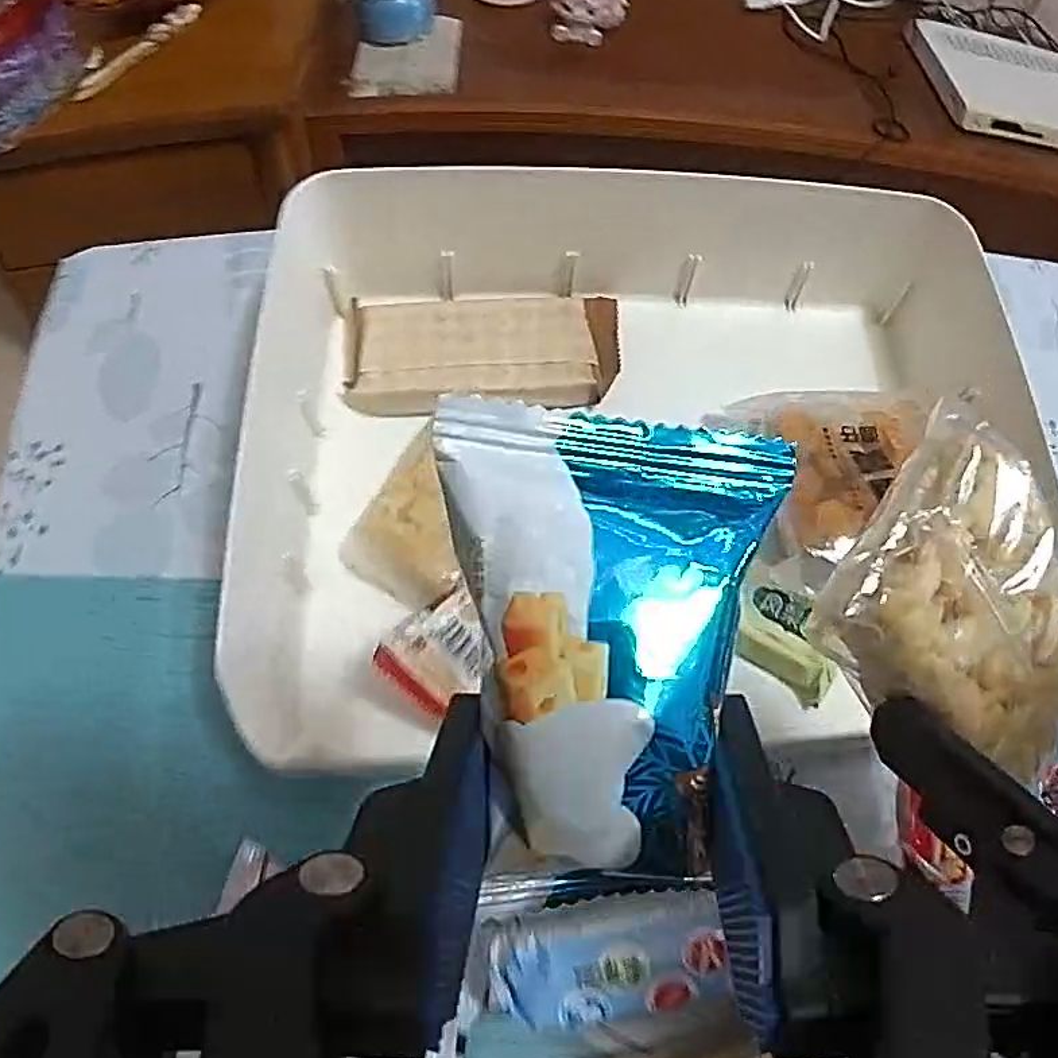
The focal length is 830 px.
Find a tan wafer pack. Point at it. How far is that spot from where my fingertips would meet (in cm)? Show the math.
Where the fingertips would meet: at (582, 730), depth ~ 13.1 cm
Tan wafer pack: at (476, 355), depth ~ 37.9 cm
Ahead = object depth - fingertip depth = 37.9 - 13.1 = 24.8 cm
Right of the fingertips ~ -5.0 cm
Down from the fingertips ~ -10.8 cm
Distance = sqrt(ahead**2 + right**2 + down**2) = sqrt(24.8**2 + (-5.0)**2 + (-10.8)**2) = 27.5 cm
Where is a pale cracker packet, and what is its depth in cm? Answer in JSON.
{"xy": [395, 530], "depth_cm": 32.8}
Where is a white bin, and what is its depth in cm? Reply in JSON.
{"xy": [981, 274], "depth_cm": 34.2}
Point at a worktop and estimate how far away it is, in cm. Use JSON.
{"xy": [92, 570], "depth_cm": 33.6}
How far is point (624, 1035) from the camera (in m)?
0.28
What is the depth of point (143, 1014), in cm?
6.1
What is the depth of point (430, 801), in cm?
9.0
